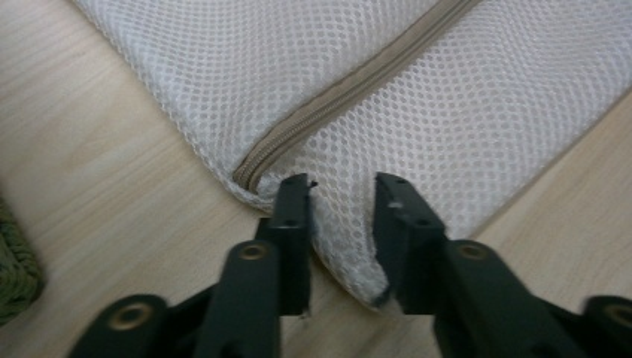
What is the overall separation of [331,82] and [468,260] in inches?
3.50

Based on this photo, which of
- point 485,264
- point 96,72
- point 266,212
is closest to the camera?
point 485,264

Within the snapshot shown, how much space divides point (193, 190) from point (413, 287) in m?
0.087

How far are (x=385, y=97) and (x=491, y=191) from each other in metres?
0.051

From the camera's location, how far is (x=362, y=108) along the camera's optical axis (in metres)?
0.122

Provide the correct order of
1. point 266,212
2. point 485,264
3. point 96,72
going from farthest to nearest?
point 96,72 → point 266,212 → point 485,264

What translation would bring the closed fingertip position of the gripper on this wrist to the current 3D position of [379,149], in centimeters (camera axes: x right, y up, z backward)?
(1.3, 1.8, -0.1)

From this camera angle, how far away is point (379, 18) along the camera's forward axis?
13.8 cm

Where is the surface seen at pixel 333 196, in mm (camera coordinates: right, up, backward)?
(6, -5, -105)

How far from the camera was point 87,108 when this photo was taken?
0.136 meters

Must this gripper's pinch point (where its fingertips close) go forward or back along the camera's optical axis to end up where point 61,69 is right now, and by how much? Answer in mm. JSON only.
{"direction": "forward", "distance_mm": 31}

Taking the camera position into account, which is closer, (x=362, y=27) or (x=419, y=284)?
(x=419, y=284)

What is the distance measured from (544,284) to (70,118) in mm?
196

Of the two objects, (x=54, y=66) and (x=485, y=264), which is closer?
(x=485, y=264)

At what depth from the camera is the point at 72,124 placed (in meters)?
0.132

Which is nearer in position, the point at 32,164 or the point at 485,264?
the point at 485,264

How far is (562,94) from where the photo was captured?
0.123 meters

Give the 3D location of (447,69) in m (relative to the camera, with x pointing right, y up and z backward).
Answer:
(0.054, 0.045, -0.132)

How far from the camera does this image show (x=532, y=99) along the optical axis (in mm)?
122

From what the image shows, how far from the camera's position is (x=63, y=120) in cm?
13.3

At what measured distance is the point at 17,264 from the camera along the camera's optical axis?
98mm

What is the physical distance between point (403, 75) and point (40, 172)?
0.482ft

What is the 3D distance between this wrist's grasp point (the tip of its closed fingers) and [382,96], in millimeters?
45

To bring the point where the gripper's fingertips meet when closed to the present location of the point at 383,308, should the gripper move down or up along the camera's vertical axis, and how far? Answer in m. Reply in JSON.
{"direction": "down", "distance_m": 0.029}

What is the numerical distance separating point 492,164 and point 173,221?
4.42 inches

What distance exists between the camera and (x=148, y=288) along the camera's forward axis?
0.106 meters

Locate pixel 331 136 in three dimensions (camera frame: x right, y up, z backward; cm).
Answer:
(0.5, 1.5, -11.2)
